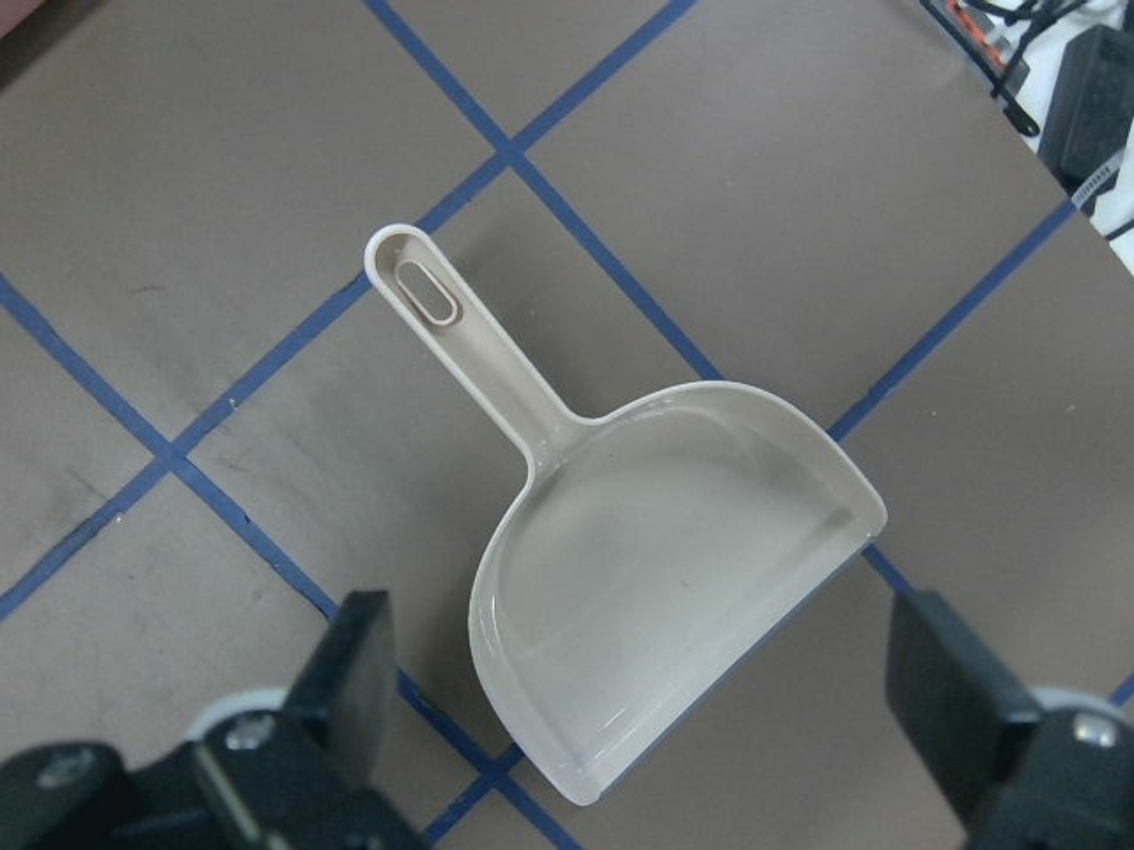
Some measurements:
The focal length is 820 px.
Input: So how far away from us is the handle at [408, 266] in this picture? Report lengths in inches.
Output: It's about 17.3in away.
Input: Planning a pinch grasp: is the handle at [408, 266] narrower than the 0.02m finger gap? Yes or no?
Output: no
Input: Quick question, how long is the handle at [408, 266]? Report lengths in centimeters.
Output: Estimated 15.1cm.
